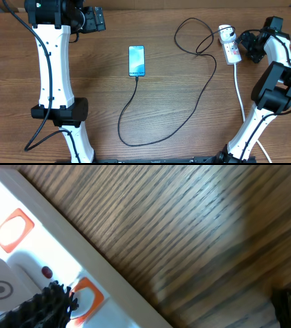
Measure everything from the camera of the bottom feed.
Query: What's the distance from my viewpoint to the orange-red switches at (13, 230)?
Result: It's about 11.3 centimeters away.
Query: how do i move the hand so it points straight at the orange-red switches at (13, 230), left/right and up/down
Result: Shift 8.8 centimeters to the left and 2.0 centimeters up.
